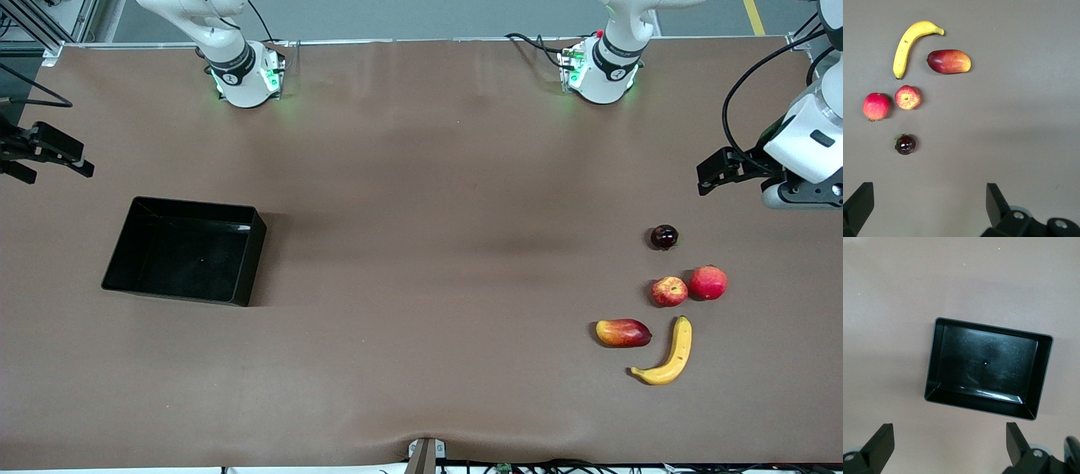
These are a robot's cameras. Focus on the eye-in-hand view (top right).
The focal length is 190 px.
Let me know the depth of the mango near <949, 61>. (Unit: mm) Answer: 515
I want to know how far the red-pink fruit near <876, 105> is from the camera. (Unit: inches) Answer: 21.1
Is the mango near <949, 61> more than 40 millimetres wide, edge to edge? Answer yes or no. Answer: Yes.
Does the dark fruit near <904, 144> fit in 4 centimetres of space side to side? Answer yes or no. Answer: No.
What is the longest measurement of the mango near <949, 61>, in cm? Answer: 12.2
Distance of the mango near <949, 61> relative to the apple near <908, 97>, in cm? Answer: 14.9
